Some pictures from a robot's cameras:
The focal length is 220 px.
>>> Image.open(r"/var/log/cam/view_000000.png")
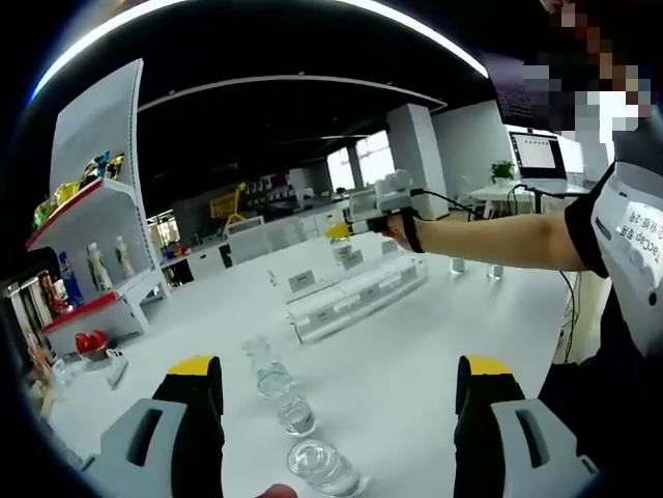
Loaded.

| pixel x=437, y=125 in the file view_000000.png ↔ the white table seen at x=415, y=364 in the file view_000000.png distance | 19.4 ft |
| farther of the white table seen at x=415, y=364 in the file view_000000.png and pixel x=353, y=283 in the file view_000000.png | pixel x=353, y=283 in the file view_000000.png |
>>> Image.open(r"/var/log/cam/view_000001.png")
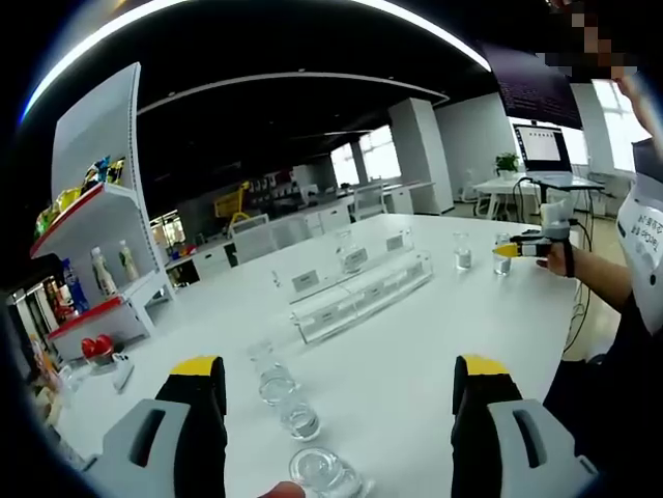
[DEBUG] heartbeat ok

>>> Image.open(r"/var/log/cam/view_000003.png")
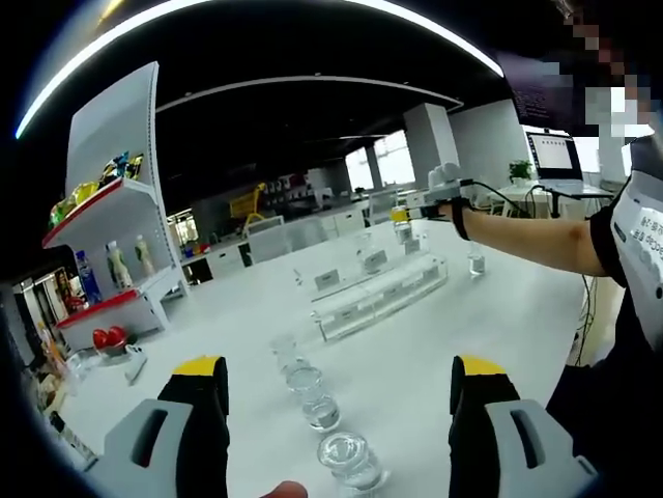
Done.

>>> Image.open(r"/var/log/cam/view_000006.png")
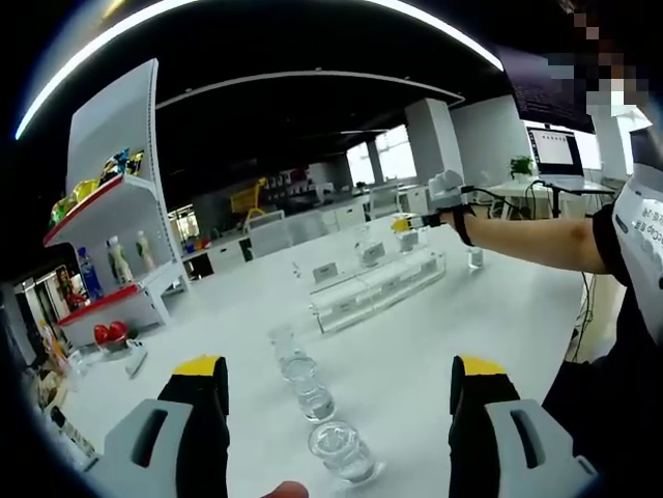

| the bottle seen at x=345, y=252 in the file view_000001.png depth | 1.5 ft |
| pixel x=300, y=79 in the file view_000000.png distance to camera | 7.5 ft |
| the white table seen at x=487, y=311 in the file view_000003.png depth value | 1.1 ft |
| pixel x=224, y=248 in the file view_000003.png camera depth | 7.4 ft |
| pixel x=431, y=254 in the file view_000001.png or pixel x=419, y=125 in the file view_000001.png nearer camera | pixel x=431, y=254 in the file view_000001.png |
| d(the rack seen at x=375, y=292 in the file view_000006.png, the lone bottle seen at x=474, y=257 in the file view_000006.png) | 0.9 ft |
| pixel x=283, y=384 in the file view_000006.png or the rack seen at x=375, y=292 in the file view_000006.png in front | pixel x=283, y=384 in the file view_000006.png |
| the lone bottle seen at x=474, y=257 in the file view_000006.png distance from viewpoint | 1.6 ft |
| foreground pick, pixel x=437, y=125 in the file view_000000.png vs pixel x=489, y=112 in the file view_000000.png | pixel x=489, y=112 in the file view_000000.png |
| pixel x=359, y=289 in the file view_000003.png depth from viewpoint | 1.4 ft |
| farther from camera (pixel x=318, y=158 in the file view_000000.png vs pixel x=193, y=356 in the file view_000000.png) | pixel x=318, y=158 in the file view_000000.png |
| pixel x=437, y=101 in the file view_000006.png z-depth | 11.4 ft |
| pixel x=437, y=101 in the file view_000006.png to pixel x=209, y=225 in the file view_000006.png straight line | 19.0 ft |
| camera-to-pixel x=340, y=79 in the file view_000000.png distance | 8.2 ft |
